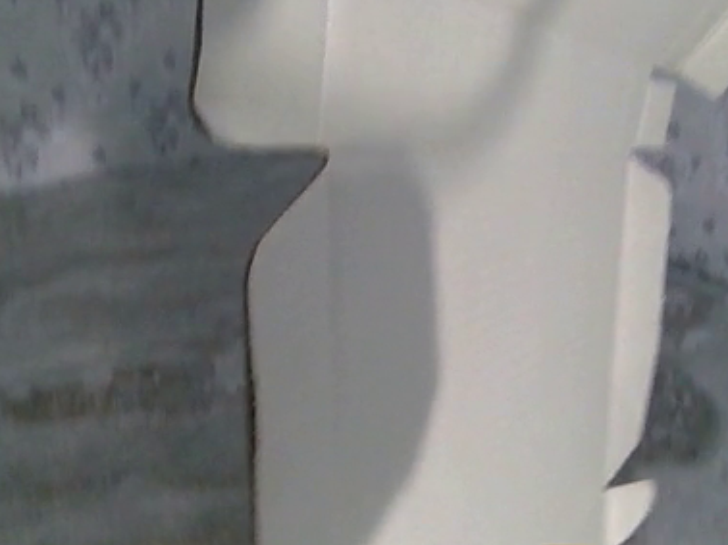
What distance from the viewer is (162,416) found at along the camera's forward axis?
0.332 metres

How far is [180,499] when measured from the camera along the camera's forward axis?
290mm

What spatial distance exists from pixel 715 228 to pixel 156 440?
1.743 feet

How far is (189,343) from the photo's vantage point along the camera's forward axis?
38.5cm

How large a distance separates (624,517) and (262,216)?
0.323m

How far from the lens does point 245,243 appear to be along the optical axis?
0.497m

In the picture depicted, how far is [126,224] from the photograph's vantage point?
1.609 ft

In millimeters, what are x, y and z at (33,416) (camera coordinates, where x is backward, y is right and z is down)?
(-316, -142, 62)

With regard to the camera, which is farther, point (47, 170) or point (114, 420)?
point (47, 170)

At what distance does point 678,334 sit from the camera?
1.624 ft

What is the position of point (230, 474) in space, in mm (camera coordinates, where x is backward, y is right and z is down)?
(-308, -55, 84)

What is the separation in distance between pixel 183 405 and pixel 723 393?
1.008 feet

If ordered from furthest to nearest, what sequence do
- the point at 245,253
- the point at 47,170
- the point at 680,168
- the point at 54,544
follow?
the point at 680,168
the point at 47,170
the point at 245,253
the point at 54,544

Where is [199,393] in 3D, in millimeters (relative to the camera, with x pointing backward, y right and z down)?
(-351, -77, 57)

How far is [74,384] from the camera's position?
1.113 ft

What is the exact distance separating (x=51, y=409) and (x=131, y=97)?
29.7 cm

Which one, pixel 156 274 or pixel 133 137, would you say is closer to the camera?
pixel 156 274

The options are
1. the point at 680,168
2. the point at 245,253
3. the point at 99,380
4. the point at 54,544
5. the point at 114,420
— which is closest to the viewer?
the point at 54,544

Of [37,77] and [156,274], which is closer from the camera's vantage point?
[156,274]

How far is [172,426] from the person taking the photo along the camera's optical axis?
0.328 metres

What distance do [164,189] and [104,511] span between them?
1.028ft

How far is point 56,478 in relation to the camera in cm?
28.7

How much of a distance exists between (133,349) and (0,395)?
68mm
